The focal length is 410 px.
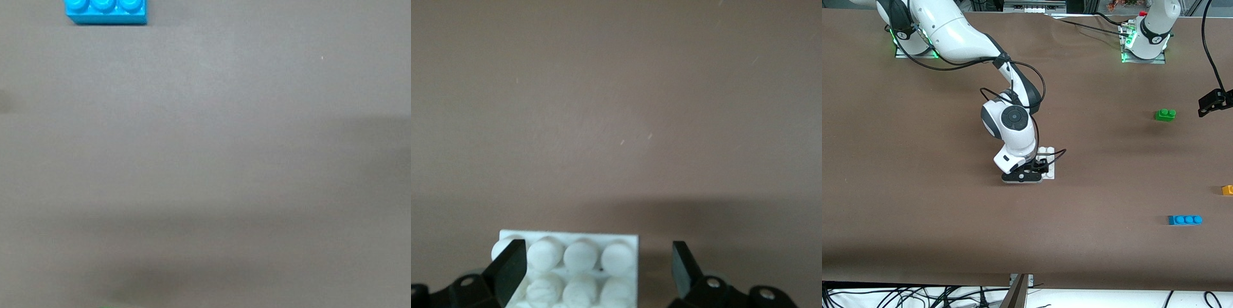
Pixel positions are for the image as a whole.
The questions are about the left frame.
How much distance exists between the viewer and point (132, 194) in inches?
21.57

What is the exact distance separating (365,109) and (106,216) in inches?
14.74

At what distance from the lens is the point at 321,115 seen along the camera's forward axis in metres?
0.558

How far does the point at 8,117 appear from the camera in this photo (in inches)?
20.87

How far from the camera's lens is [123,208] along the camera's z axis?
1.799ft

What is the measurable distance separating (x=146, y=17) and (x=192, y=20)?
5.8 centimetres

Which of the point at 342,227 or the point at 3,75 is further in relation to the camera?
the point at 342,227

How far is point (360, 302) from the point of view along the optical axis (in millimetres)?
580

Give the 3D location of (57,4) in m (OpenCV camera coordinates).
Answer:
(-0.188, -0.189, 0.525)

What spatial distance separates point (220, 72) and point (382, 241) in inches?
12.70

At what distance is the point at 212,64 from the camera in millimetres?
544

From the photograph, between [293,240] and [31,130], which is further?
[293,240]

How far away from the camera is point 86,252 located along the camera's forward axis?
0.549 m

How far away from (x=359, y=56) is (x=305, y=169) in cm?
16.1

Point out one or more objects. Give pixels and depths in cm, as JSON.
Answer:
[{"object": "blue brick", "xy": [106, 4], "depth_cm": 47.8}]

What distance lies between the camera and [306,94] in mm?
555

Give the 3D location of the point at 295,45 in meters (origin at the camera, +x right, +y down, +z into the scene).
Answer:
(0.115, -0.139, 0.550)
